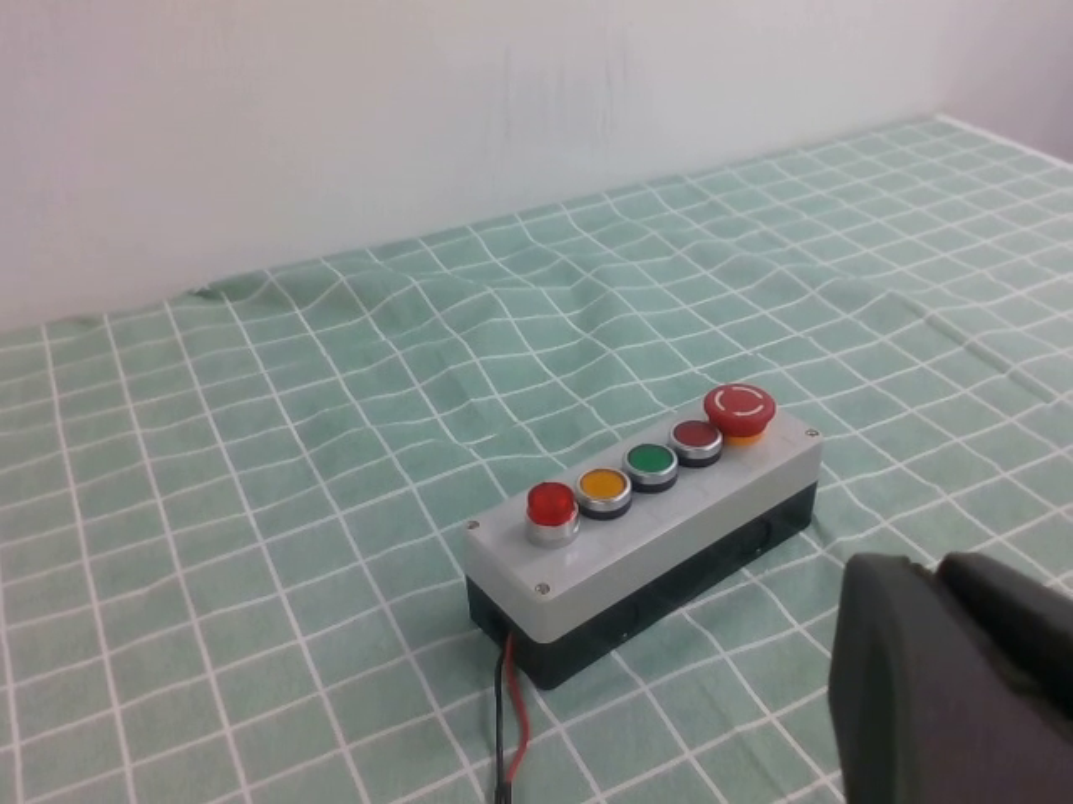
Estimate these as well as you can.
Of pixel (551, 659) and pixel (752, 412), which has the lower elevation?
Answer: pixel (551, 659)
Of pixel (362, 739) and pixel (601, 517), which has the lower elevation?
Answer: pixel (362, 739)
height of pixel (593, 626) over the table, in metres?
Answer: 0.029
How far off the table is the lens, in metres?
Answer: 0.418
